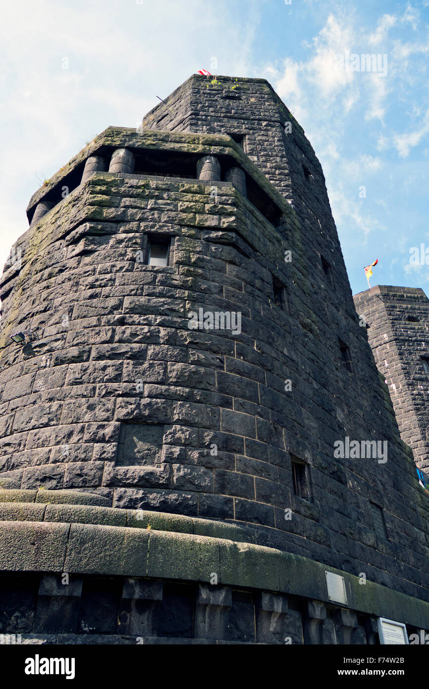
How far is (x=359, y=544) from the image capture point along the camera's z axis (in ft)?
24.8

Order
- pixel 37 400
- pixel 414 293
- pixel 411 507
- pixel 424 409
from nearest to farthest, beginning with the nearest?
pixel 37 400 → pixel 411 507 → pixel 424 409 → pixel 414 293

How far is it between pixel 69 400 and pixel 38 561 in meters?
1.83

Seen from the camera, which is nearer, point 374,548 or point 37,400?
point 37,400

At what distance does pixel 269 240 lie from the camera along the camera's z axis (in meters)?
7.83

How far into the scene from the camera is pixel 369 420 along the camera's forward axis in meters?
10.1

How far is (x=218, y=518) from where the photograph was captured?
481cm

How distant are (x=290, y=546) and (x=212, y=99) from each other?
10245mm

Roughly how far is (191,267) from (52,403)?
2280 millimetres

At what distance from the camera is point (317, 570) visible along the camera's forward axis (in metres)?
5.24

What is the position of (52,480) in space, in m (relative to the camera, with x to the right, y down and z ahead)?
(-1.53, 1.28, 4.80)

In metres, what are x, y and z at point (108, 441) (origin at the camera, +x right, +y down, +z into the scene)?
(-1.02, 0.93, 4.90)

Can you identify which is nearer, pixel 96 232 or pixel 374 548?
pixel 96 232

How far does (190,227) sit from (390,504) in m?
6.54

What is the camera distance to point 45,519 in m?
4.00

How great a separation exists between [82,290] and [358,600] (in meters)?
4.84

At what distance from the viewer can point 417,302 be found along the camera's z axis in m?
20.8

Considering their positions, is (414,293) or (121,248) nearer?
(121,248)

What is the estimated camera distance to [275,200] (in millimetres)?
8820

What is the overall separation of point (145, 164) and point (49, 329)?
3.09m

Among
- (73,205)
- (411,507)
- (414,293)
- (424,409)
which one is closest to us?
(73,205)

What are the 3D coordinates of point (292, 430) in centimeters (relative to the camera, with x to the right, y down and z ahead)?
(97, 107, 637)

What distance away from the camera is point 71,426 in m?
5.05
